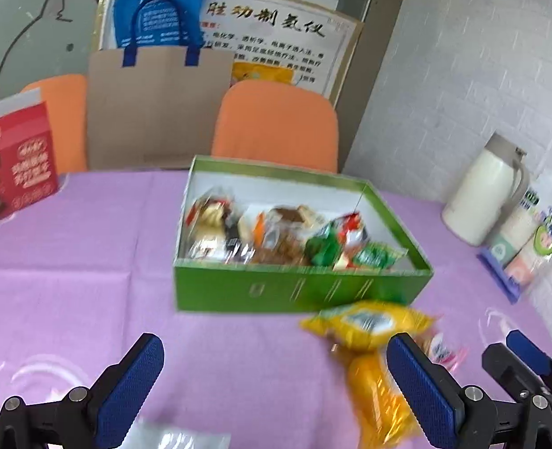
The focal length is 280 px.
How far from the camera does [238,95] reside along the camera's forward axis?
0.67 meters

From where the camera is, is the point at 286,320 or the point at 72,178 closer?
the point at 286,320

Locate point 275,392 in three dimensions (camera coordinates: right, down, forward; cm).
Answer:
(-0.1, 14.1, 20.2)

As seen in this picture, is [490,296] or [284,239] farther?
[490,296]

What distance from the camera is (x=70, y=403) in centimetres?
5.1

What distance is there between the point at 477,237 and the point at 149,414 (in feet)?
2.22

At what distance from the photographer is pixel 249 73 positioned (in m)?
0.91

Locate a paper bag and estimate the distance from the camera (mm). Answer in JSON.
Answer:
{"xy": [158, 108], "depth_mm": 684}

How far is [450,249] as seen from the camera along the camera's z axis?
1.569 feet

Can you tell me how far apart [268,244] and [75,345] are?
206 mm

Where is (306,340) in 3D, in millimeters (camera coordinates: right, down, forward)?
(30, 113, 252)

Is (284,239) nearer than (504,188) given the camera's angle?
Yes

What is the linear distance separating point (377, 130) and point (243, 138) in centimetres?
59.5

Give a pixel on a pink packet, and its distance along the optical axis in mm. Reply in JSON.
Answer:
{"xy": [446, 350], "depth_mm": 216}

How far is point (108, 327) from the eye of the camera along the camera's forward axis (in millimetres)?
208

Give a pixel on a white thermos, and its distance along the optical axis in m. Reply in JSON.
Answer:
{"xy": [486, 193], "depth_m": 0.464}

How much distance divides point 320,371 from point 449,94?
0.84m

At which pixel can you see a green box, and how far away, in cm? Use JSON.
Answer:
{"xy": [296, 289], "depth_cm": 24.8}

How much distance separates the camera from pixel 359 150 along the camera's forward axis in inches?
44.18

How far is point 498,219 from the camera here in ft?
1.59

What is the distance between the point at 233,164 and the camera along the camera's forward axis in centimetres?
38.3
